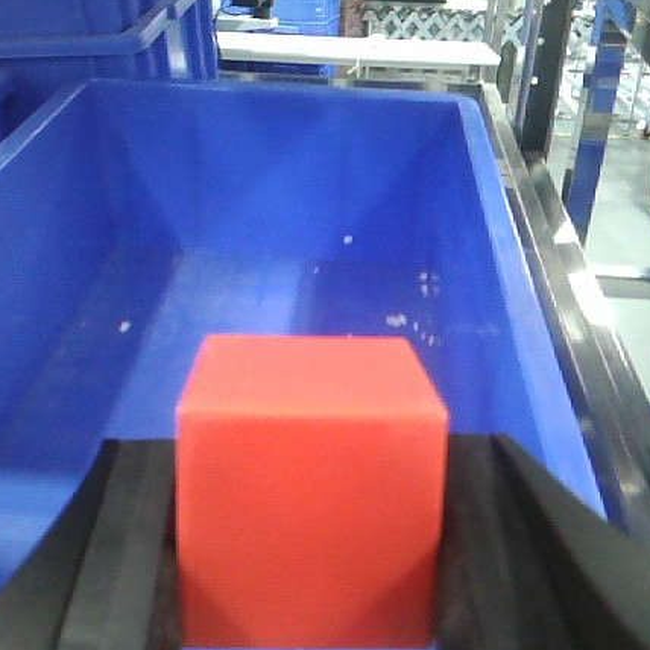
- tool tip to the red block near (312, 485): 2.8 centimeters.
